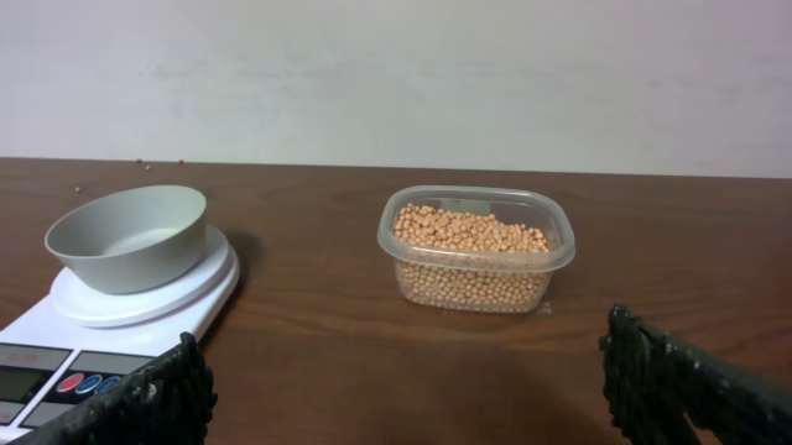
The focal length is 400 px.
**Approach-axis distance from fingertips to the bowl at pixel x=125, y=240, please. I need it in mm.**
263 mm or so.

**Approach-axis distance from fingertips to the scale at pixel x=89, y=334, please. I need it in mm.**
168 mm or so.

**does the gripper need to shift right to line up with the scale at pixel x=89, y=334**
nope

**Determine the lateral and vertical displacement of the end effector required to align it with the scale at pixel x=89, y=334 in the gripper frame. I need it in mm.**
Go 233 mm left and 135 mm down.

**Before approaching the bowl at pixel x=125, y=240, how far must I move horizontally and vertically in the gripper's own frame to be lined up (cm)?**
It's 25.5 cm left and 10.3 cm down in the gripper's frame.

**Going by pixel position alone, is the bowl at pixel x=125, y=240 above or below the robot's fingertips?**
The bowl at pixel x=125, y=240 appears above the robot's fingertips in the frame.

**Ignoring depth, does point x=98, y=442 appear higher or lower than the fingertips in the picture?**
In the picture, point x=98, y=442 appears lower than the fingertips.

